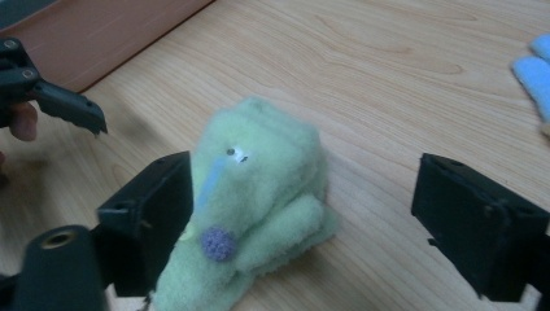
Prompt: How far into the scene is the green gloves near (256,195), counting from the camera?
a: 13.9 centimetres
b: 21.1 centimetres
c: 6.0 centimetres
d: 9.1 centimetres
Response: a

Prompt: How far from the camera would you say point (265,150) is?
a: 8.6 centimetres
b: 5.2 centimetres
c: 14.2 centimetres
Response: c

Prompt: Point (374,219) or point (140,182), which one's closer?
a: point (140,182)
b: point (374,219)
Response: a

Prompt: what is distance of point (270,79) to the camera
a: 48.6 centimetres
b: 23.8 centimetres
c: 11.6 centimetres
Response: b

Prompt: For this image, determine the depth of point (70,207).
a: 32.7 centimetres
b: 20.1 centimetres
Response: b

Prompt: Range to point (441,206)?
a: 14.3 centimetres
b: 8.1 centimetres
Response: b

